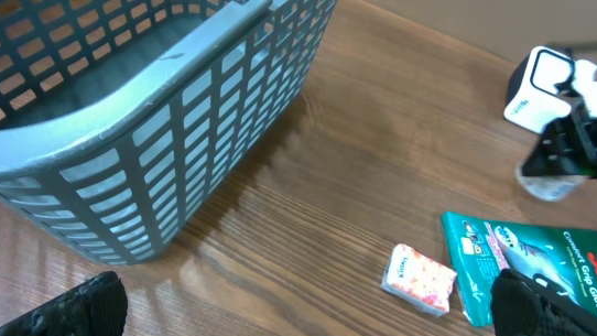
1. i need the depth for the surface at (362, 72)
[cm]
60.3 centimetres
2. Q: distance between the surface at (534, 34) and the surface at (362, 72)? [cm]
35.1 centimetres
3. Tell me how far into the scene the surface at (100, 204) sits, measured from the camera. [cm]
22.3 centimetres
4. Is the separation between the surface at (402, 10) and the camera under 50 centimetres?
No
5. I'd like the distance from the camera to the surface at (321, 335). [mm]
369 millimetres
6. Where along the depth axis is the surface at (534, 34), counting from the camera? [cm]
65.1 centimetres
